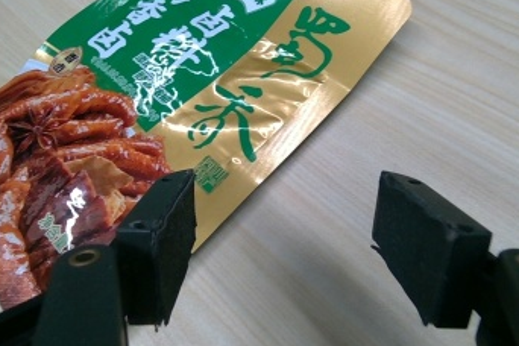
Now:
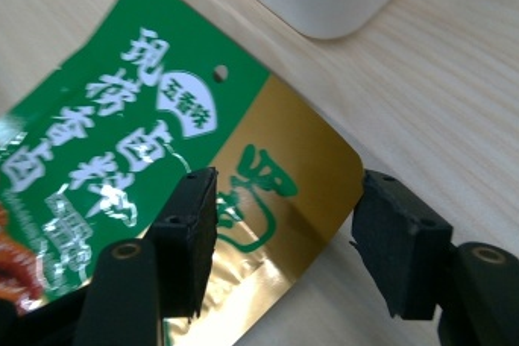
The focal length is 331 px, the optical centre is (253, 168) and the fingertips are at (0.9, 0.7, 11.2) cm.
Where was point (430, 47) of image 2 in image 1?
out of view
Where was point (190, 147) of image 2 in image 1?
[251, 20]
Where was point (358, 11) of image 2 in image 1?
out of view
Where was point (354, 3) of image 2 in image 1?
out of view
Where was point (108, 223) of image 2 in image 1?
[187, 74]
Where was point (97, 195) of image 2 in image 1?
[177, 53]
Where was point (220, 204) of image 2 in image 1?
[283, 50]
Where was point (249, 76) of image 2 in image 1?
out of view
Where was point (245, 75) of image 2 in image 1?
out of view
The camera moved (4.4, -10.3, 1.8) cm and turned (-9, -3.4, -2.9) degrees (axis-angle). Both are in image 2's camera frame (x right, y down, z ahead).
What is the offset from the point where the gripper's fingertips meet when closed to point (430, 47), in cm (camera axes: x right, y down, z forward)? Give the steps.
Match in image 1: out of view, so can't triangulate
Depth ~ 15.2 cm
Right of the camera = (x - centre x) * depth / focal length = (430 - 253) * 15.2 / 331 = 8.1 cm
Down from the camera = (y - centre y) * depth / focal length = (47 - 168) * 15.2 / 331 = -5.6 cm
Offset = (right, down, depth) - fingertips = (8.1, -5.6, 15.2) - (0.9, 0.7, 11.2) = (7.2, -6.3, 4.0) cm
Is that point where the fingertips would close? no
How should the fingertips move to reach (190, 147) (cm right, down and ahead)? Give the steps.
Match in image 1: (251, 20)
Lens distortion: small
Without the rotation = (251, 20) rotated by (9, 3.4, 2.9) degrees = (281, -47)
Shift in y = -47 - 147 = -194 px
Pixels from centre = -47 - 168 = -215 px
Depth = (focal length * move down - pixels from centre * move ahead) / shift = (331 * (-10.3) - (-215) * 1.8) / (-194) = (-3409.3 - (-387)) / (-194) = -3022.3 / (-194) = 15.6 cm
Right of the camera = (x - centre x) * depth / focal length = (190 - 253) * 15.6 / 331 = -3.0 cm
Down from the camera = (y - centre y) * depth / focal length = (147 - 168) * 15.6 / 331 = -1.0 cm
Offset = (right, down, depth) - fingertips = (-3.0, -1.0, 15.6) - (0.9, 0.7, 11.2) = (-3.9, -1.7, 4.4) cm
Is that point where the fingertips would close? no
